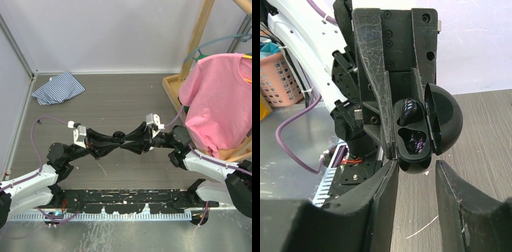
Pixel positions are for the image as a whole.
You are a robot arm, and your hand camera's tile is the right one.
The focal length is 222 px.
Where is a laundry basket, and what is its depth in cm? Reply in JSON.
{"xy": [273, 78], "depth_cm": 69.0}
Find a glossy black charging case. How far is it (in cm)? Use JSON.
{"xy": [414, 141], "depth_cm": 12.7}
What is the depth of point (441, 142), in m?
0.114
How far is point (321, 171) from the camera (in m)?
0.506
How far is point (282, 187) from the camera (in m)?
0.480
